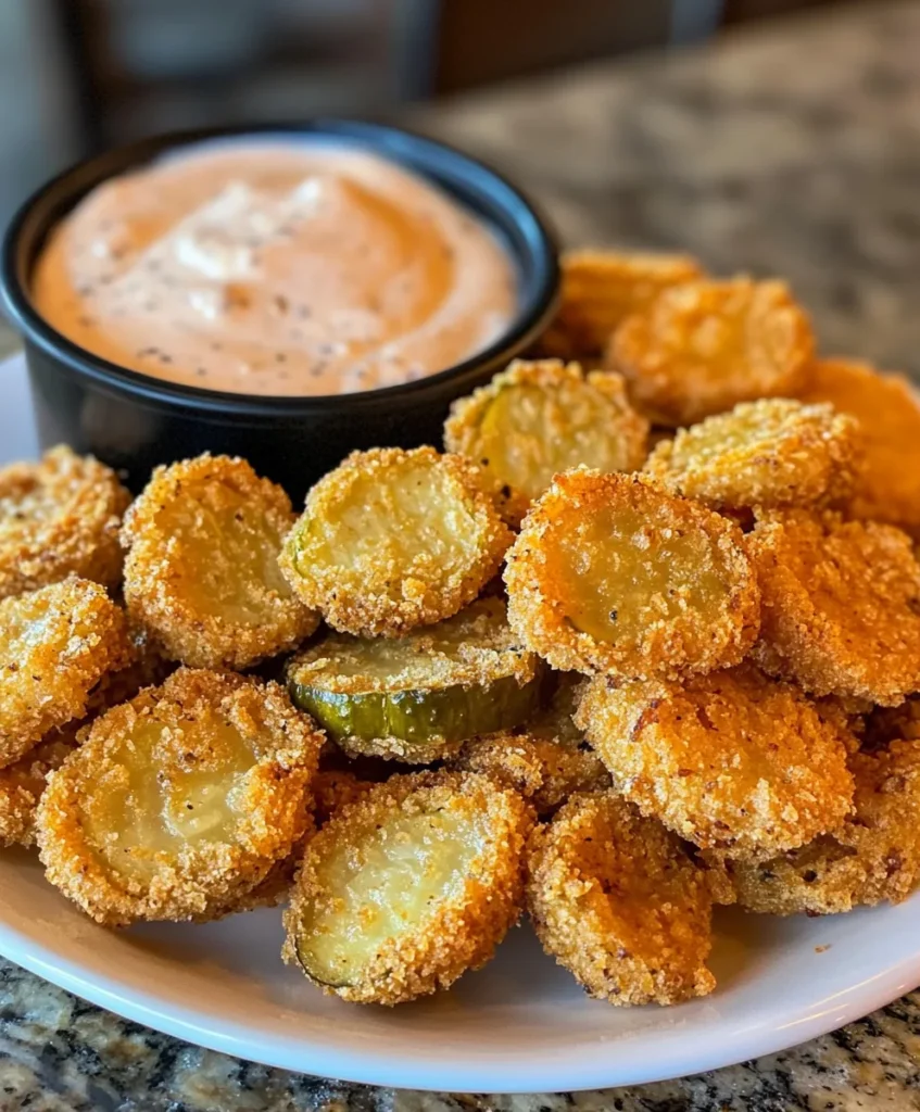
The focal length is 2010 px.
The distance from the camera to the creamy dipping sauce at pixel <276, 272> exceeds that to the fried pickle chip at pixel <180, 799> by 7.2cm.
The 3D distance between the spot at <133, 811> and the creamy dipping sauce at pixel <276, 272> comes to 10.6cm.
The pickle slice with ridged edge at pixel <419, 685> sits 25.2cm from the camera.
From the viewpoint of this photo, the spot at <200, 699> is 25.8cm away.
